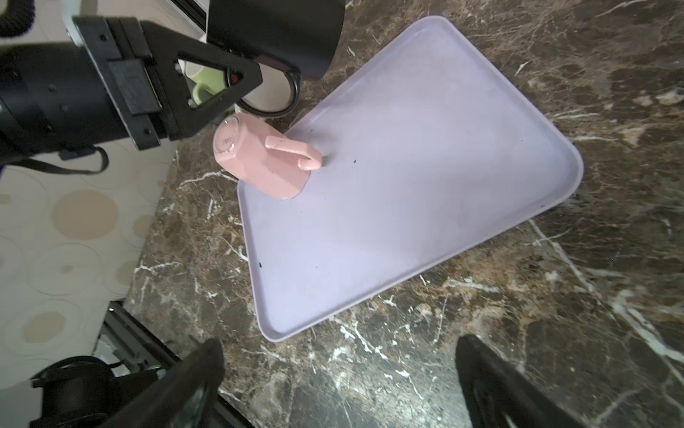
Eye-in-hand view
If the gripper slid straight sideways into the black mug at (283, 33), which side of the black mug at (283, 33), as the camera sees it, would take the hit, left or right? -> Right
When handing tools across in bottom-to-top image order, which of the pink mug at (271, 161) or the black mug at (283, 33) passes over first? -> The pink mug
Suppose the pink mug at (271, 161) were placed in the black mug at (283, 33)'s spot. Would it appear smaller in the camera image than it does now? -> No
